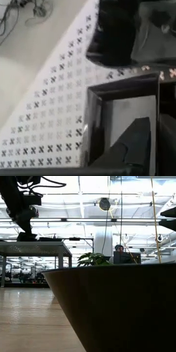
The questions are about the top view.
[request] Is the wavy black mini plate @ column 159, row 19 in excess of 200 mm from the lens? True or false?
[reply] False.
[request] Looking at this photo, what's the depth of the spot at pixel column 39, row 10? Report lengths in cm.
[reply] 215.7 cm.
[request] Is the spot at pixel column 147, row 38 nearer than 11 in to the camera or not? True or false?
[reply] True.
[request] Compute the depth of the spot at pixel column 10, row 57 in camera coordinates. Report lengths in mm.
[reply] 2267 mm.
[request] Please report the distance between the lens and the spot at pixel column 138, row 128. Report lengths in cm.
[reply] 8.4 cm.
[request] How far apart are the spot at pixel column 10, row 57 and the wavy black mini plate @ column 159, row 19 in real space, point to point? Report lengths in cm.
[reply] 226.5 cm.
